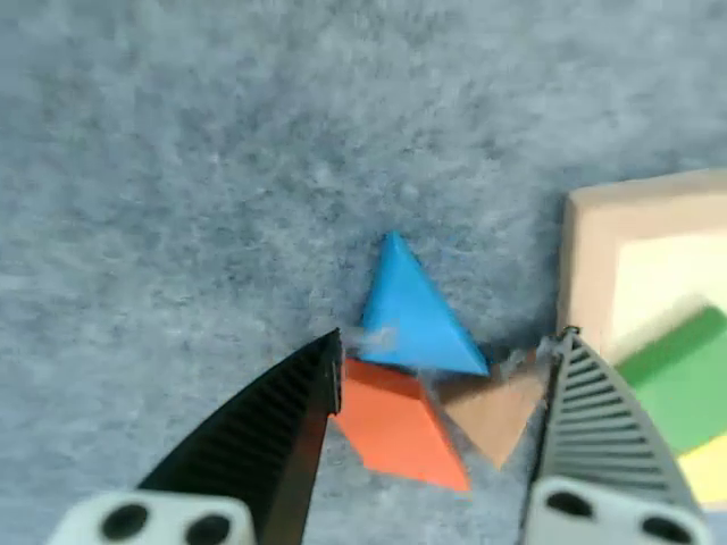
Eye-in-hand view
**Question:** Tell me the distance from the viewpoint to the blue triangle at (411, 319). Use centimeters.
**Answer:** 11.9 centimeters.

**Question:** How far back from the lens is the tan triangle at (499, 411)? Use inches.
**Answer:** 5.3 inches.

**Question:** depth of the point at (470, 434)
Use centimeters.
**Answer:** 14.2 centimeters.

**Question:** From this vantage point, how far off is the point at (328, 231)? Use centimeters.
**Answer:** 11.3 centimeters.

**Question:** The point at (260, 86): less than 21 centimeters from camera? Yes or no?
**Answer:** Yes.

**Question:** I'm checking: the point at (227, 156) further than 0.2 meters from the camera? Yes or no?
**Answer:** No.

